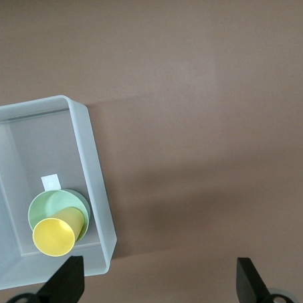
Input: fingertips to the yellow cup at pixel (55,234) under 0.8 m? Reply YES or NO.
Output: YES
